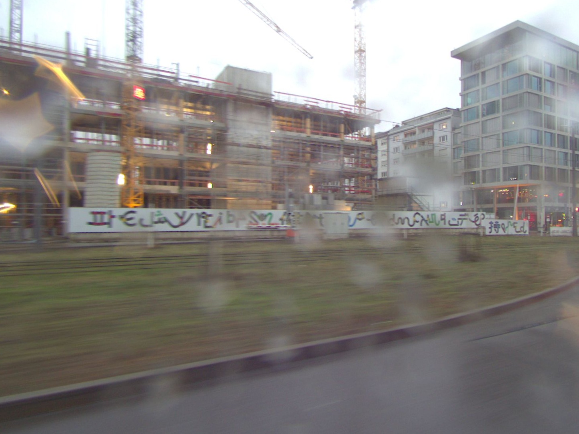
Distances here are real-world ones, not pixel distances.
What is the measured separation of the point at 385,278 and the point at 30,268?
10.5m

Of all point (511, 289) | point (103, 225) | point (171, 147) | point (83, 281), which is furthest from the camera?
point (171, 147)

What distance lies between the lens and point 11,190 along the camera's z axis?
4521cm

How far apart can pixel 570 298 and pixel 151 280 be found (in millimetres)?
8560

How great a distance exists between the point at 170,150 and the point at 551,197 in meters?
66.9

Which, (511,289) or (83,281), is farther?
(83,281)

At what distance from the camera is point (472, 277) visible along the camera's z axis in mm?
8547

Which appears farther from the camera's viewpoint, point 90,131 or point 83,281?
point 90,131

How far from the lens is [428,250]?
18.2m

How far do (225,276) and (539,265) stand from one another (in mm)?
8461

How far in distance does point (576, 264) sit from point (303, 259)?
8.70 m

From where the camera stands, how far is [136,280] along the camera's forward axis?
30.1ft

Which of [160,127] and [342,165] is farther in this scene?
[342,165]

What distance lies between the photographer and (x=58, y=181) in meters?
39.8

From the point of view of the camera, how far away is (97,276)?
10.4 meters

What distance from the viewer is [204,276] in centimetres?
959

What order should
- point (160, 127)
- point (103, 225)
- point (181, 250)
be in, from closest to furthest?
1. point (181, 250)
2. point (103, 225)
3. point (160, 127)

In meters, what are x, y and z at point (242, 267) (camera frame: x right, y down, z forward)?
(-1.40, 1.45, 12.10)

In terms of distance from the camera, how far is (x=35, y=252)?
18617mm

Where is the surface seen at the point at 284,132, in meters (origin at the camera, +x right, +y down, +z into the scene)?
(-0.53, -10.40, 50.63)

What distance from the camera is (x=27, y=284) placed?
9.44 meters

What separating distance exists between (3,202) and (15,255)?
34.5 metres

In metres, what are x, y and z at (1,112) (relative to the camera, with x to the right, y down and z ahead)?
(-29.31, -10.30, 42.38)
